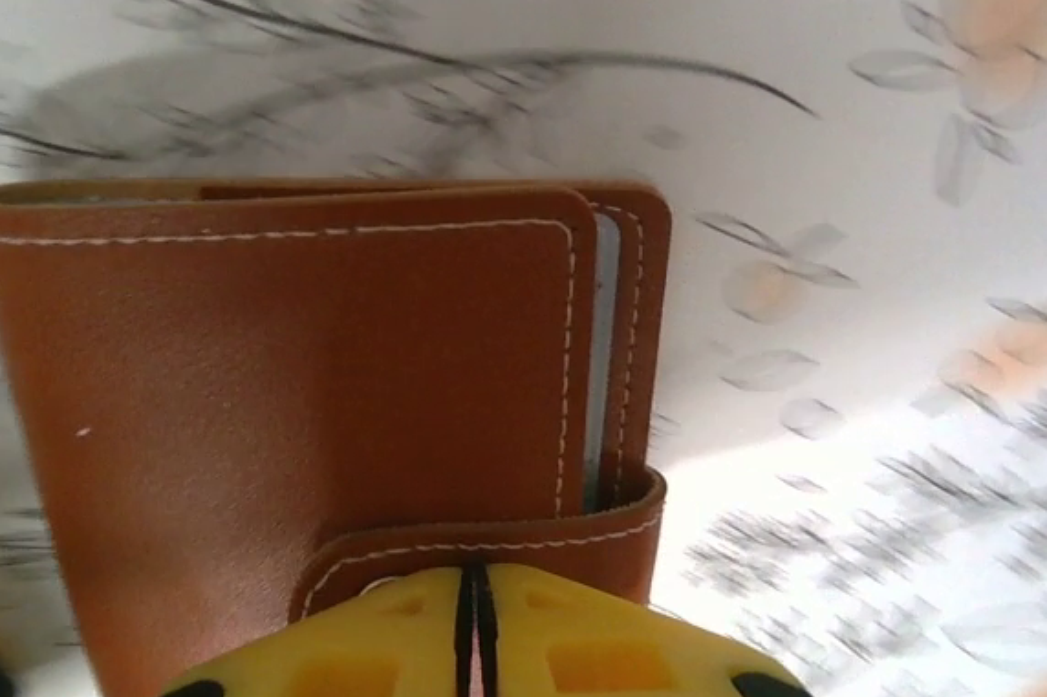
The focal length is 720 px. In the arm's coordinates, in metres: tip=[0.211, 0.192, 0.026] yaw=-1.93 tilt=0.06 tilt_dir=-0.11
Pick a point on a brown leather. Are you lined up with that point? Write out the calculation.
Brown leather: at (297, 394)
Where the gripper would land: (475, 511)
Offset right in the image ≈ -0.021 m
Offset up in the image ≈ 0.030 m
Image right, in the arm's axes = (cos(yaw), sin(yaw)) = (cos(-1.93), sin(-1.93)) = (-0.352, -0.936)
Image up, in the arm's axes = (-sin(yaw), cos(yaw)) = (0.936, -0.352)
Move = offset right × image right + offset up × image up = -0.021 × (-0.352, -0.936) + 0.030 × (0.936, -0.352) = (0.035, 0.009) m
Goal = tip + move = (0.211, 0.192) + (0.035, 0.009) = (0.246, 0.201) m
Length of the move = √(0.035² + 0.009²) = 0.036 m
Lined up (within 0.02 m)? 0.036 ≥ 0.02, so no
